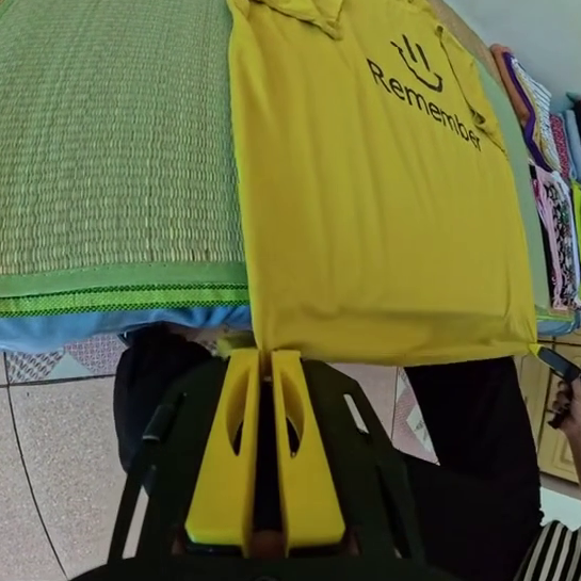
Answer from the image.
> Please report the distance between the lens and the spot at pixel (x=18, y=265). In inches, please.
8 inches
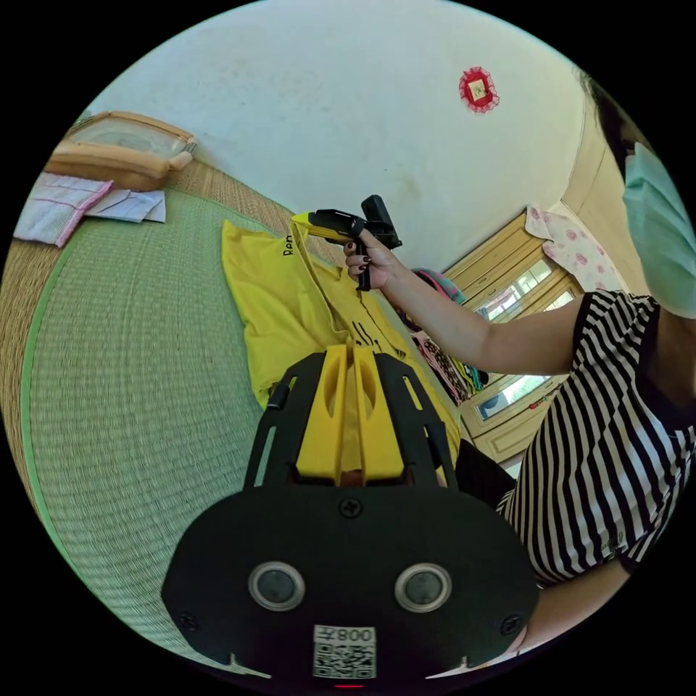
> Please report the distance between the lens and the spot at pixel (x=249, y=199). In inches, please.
25 inches
